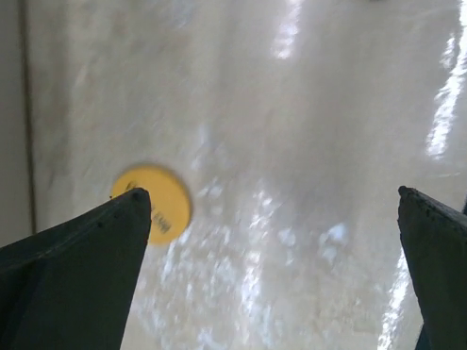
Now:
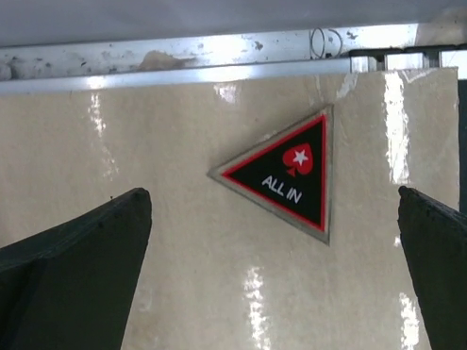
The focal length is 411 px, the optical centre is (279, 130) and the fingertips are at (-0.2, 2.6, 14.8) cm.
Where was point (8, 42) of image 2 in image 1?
out of view
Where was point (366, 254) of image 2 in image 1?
[414, 31]
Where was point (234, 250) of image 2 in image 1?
out of view
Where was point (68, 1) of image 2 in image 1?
out of view
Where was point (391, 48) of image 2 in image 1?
out of view
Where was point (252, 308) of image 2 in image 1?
[279, 57]
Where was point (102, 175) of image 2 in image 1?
out of view
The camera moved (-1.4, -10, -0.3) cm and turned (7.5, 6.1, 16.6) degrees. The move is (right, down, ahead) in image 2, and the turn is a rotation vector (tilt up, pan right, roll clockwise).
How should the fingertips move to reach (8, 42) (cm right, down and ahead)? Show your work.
Same point in image 1: out of view, so can't triangulate
Estimated depth ≈ 22.8 cm
Right of the camera ≈ -15.2 cm
Down from the camera ≈ -4.9 cm
Offset = (right, down, depth) − fingertips = (-15.2, -4.9, 22.8) − (-0.2, 2.6, 14.8) = (-15.0, -7.5, 8.0) cm
Between the fingers? no
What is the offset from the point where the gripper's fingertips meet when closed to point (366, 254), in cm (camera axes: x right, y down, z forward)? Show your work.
Same point in image 1: (414, 31)
Lens distortion: small
Corrected for the turn = (414, 31) rotated by (-7.5, -6.1, -16.6) degrees = (340, 61)
Shift in y = 61 − 254 = -193 px
Pixels from centre = 61 − 130 = -69 px
Depth = (focal length × move down − pixels from centre × move ahead) / shift = (411 × (-10) − (-69) × (-0.3)) / (-193) = (-4110 − 20.7) / (-193) = -4130.7 / (-193) = 21.4 cm
Right of the camera = (x − centre x) × depth / focal length = (366 − 279) × 21.4 / 411 = 4.5 cm
Down from the camera = (y − centre y) × depth / focal length = (254 − 130) × 21.4 / 411 = 6.5 cm
Offset = (right, down, depth) − fingertips = (4.5, 6.5, 21.4) − (-0.2, 2.6, 14.8) = (4.7, 3.9, 6.6) cm
Between the fingers? no
